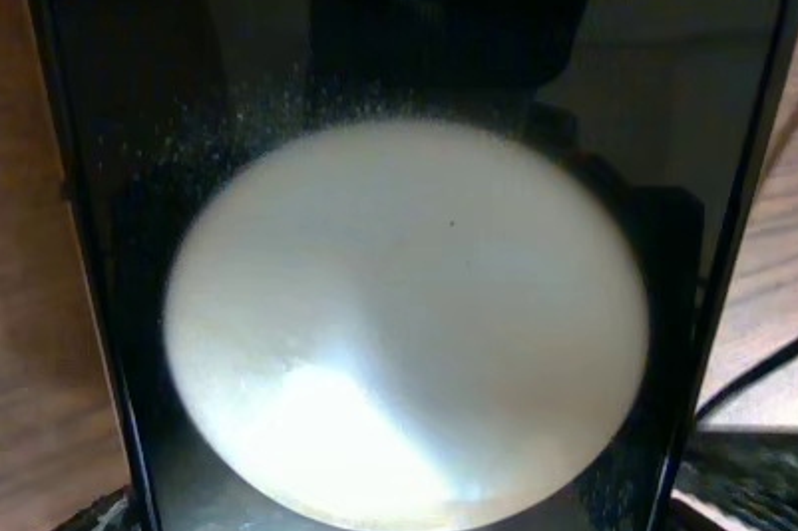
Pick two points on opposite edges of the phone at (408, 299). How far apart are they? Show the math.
Real span ≈ 7.6 cm
Opposite edges: (94, 299), (723, 299)
Span in the image = 723 − 94 = 629 px
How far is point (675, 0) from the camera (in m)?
0.064
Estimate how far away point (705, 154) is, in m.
0.071
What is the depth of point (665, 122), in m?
0.069
